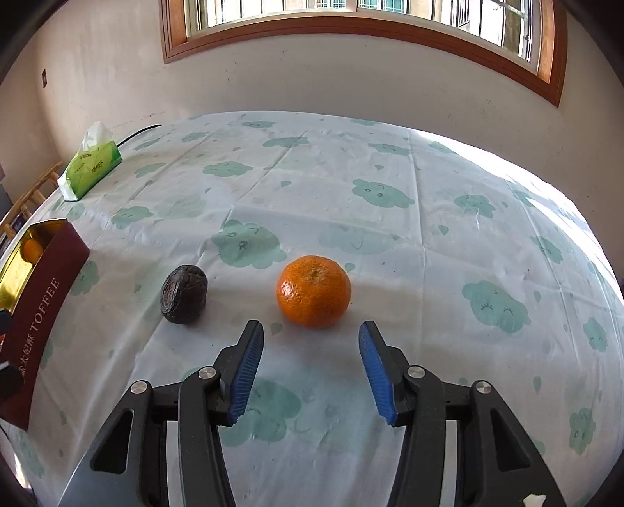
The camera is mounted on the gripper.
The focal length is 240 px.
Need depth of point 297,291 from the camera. Depth: 4.9 inches.
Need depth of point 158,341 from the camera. Depth: 5.1 inches.
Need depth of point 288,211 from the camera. Depth: 8.1 inches.
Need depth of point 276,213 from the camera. Depth: 8.1 inches.
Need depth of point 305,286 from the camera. Depth: 4.8 inches.
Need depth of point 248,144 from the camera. Depth: 12.4 inches.
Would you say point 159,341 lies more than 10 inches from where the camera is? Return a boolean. False
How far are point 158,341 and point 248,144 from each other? Just about 11.5 inches.
